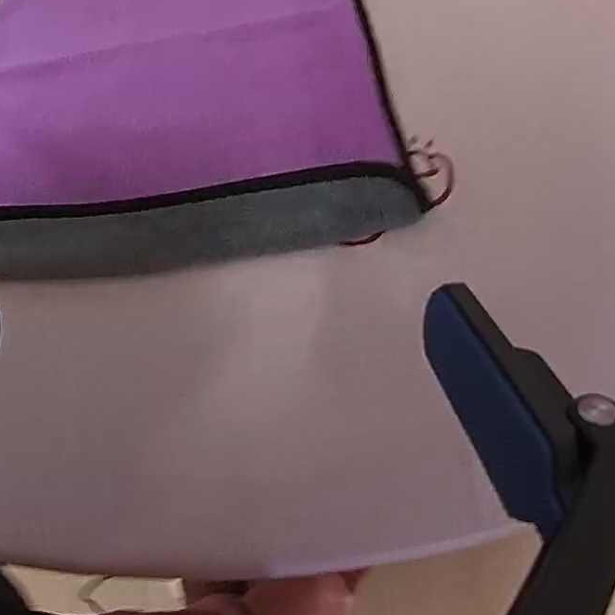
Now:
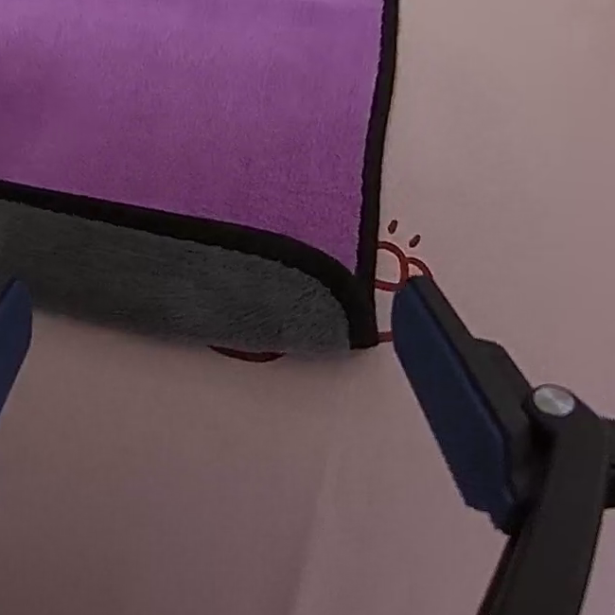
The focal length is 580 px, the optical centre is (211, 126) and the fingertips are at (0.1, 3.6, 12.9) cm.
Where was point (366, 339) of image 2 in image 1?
[428, 203]
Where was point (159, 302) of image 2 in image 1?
[302, 226]
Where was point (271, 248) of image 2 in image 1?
[355, 171]
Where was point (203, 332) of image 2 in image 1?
[336, 234]
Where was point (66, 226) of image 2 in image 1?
[224, 205]
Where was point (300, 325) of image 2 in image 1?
[391, 207]
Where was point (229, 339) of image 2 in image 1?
[352, 232]
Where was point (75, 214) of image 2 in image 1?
[226, 195]
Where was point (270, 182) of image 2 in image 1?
[336, 133]
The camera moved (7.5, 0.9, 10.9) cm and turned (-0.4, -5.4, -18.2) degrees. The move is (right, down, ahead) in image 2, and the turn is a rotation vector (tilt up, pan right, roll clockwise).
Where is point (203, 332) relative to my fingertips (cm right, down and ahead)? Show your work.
In image 1: (336, 234)
Lens distortion: small
Corrected for the turn = (336, 234) rotated by (0.4, 5.4, 18.2) degrees = (353, 275)
Disparity in x = 353 - 203 = 150 px
Pixels from centre = 353 - 211 = 142 px
Depth = (focal length × move right - pixels from centre × move ahead) / disparity = (580 × 7.5 - 142 × 10.9) / 150 = (4350 - 1547.8) / 150 = 2802.2 / 150 = 18.7 cm
Right of the camera ≈ -0.3 cm
Down from the camera ≈ 7.0 cm
Offset = (right, down, depth) - fingertips = (-0.3, 7.0, 18.7) - (0.1, 3.6, 12.9) = (-0.4, 3.4, 5.8) cm
Between the fingers? no
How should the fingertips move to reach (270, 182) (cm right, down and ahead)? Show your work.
In image 1: (336, 133)
Lens distortion: small
Corrected for the turn = (336, 133) rotated by (0.4, 5.4, 18.2) degrees = (385, 178)
Disparity in x = 385 - 270 = 115 px
Pixels from centre = 385 - 211 = 174 px
Depth = (focal length × move right - pixels from centre × move ahead) / disparity = (580 × 7.5 - 174 × 10.9) / 115 = (4350 - 1896.6) / 115 = 2453.4 / 115 = 21.3 cm
Right of the camera = (x - centre x) × depth / focal length = (270 - 211) × 21.3 / 580 = 2.2 cm
Down from the camera = (y - centre y) × depth / focal length = (182 - 126) × 21.3 / 580 = 2.1 cm
Offset = (right, down, depth) - fingertips = (2.2, 2.1, 21.3) - (0.1, 3.6, 12.9) = (2.1, -1.5, 8.4) cm
Between the fingers? no
